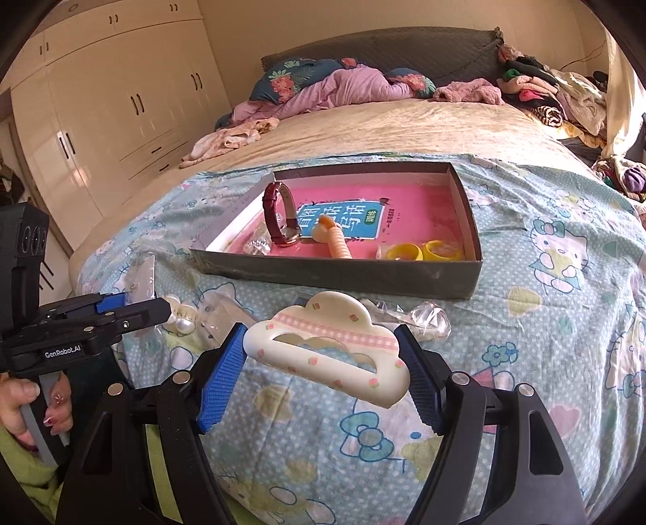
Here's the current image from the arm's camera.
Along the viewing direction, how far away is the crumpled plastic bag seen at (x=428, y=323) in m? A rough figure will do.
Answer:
Depth: 0.16 m.
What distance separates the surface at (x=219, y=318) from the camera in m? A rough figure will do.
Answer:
Around 0.23 m.
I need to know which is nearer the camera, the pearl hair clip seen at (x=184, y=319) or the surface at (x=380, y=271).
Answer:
That would be the surface at (x=380, y=271).
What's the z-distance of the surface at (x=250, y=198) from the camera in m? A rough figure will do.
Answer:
It's roughly 0.37 m from the lens.
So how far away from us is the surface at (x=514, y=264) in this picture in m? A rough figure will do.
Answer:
It's 0.18 m away.
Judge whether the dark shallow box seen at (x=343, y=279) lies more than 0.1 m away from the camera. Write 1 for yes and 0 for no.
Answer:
1
